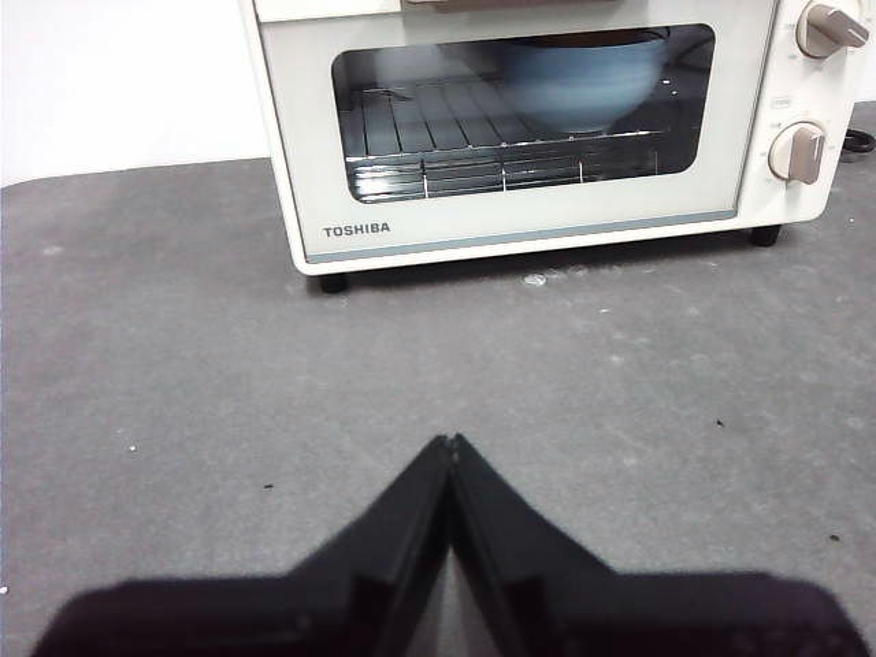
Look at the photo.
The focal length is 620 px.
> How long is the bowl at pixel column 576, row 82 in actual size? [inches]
3.6 inches
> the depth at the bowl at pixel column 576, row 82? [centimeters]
35.8 centimeters
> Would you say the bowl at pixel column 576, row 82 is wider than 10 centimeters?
no
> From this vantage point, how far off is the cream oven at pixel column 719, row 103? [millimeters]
373 millimeters
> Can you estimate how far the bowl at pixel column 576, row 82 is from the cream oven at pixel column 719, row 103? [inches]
3.5 inches
